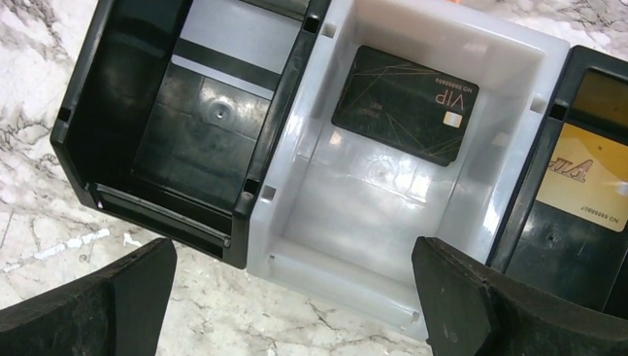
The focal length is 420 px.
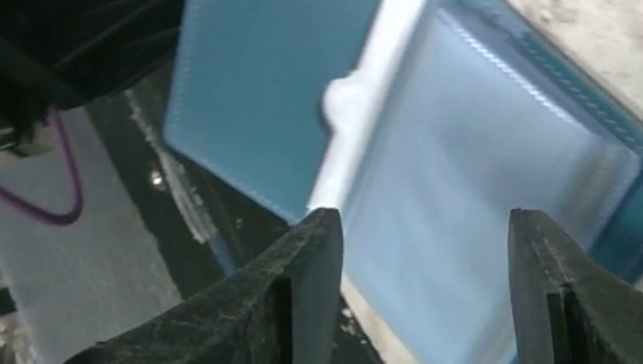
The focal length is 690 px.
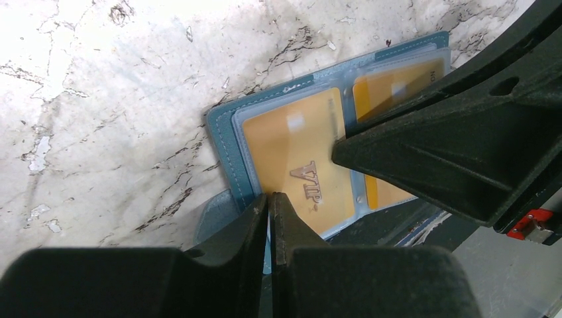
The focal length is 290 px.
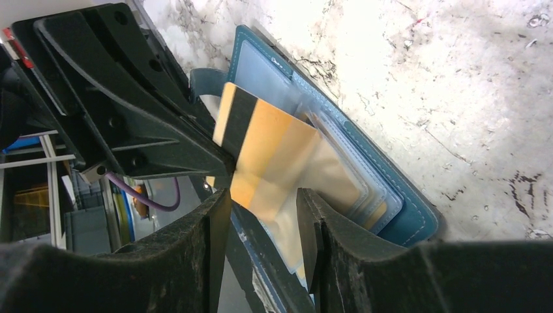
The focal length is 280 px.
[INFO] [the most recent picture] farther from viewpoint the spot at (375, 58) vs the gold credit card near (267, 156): The gold credit card near (267, 156)
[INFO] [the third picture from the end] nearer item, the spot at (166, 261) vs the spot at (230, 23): The spot at (230, 23)
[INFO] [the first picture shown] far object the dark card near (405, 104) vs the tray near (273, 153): The dark card
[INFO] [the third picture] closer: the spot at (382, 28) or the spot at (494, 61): The spot at (494, 61)
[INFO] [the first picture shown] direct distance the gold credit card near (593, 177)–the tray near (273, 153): 8 inches
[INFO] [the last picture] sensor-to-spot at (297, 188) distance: 6 inches
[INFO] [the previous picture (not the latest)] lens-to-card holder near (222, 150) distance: 5 inches
